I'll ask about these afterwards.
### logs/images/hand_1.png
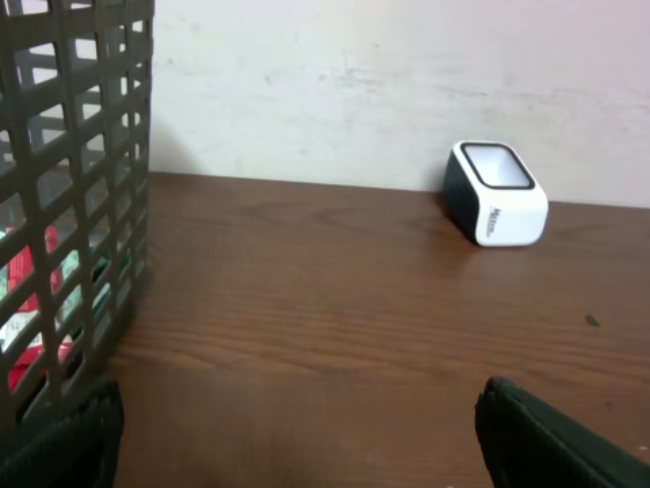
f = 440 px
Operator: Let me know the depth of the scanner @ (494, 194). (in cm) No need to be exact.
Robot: 50 centimeters
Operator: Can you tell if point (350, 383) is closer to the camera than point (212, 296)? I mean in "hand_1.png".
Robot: yes
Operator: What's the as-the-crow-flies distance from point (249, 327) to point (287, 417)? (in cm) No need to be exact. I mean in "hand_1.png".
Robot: 9 centimeters
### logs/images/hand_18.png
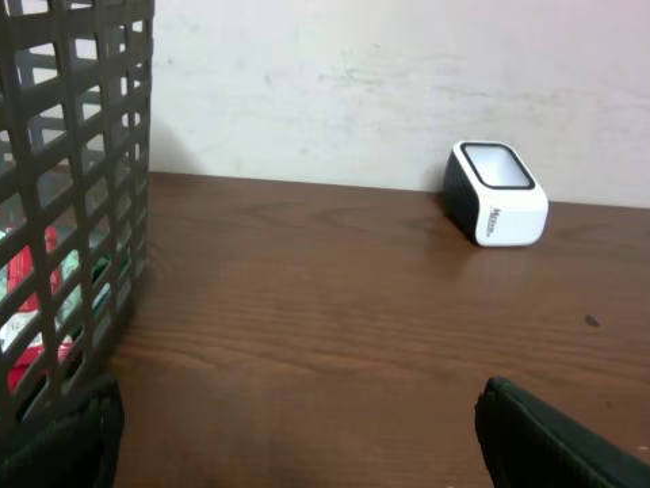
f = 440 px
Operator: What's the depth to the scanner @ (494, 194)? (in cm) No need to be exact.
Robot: 50 centimeters
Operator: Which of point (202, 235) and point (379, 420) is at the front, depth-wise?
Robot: point (379, 420)
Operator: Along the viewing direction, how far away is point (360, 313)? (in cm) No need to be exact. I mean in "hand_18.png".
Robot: 39 centimeters
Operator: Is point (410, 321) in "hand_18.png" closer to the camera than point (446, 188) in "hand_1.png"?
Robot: yes
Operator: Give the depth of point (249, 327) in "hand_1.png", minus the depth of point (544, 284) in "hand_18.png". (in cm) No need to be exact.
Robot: -11 centimeters
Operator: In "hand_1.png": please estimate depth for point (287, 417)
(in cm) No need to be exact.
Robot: 29 centimeters
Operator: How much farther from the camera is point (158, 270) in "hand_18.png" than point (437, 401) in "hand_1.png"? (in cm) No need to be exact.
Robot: 9 centimeters
